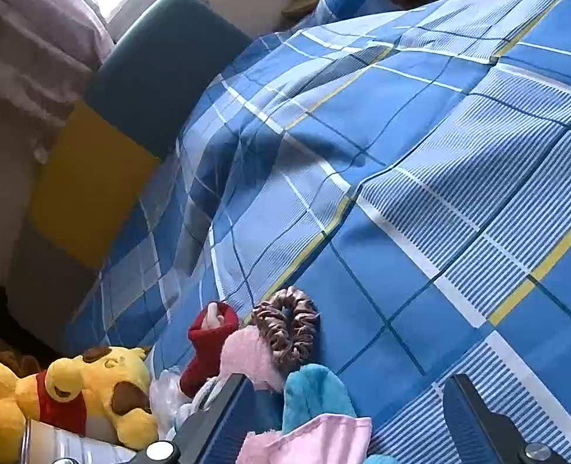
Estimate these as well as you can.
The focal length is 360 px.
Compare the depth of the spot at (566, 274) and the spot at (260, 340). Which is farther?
The spot at (260, 340)
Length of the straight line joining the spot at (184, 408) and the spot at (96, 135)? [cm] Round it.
81 centimetres
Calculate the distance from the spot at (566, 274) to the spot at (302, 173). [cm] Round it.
28 centimetres
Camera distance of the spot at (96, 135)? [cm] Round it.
83 centimetres
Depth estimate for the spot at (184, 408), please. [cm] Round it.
26 centimetres
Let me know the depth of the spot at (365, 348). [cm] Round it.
21 centimetres
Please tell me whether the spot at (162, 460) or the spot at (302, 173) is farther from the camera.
The spot at (302, 173)
